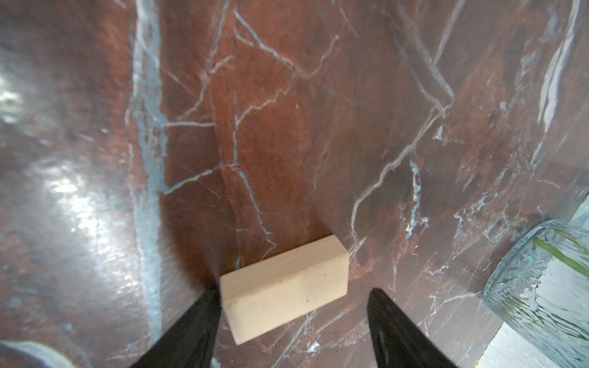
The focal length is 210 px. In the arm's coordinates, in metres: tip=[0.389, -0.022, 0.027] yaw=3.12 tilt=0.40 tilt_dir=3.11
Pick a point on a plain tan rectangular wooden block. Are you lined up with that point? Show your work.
Plain tan rectangular wooden block: pixel (283, 297)
Going straight down, the gripper lands at: (293, 300)
Error right in the picture ≈ -0.005 m
Error up in the picture ≈ 0.004 m
Picture right, in the arm's axes = (cos(yaw), sin(yaw)) = (cos(3.12), sin(3.12)) = (-1.000, 0.022)
Picture up, in the arm's axes = (-sin(yaw), cos(yaw)) = (-0.022, -1.000)
Move = error right × picture right + error up × picture up = -0.005 × (-1.000, 0.022) + 0.004 × (-0.022, -1.000) = (0.005, -0.004) m
New position = tip + move = (0.389, -0.022) + (0.005, -0.004) = (0.394, -0.026) m
Distance to move = √(0.005² + (-0.004)²) = 0.006 m
Lined up (within 0.02 m)? 0.006 < 0.02, so yes
